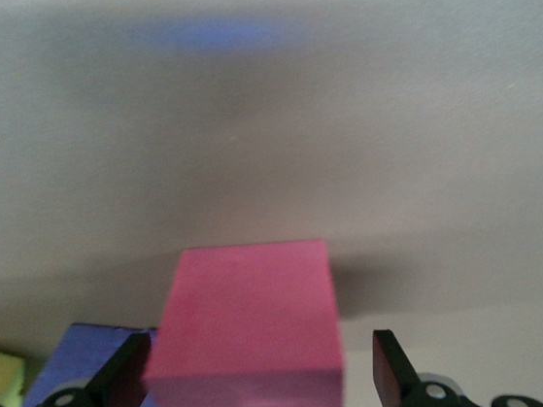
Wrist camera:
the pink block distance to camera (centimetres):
11.4
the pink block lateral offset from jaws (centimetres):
left 0.2
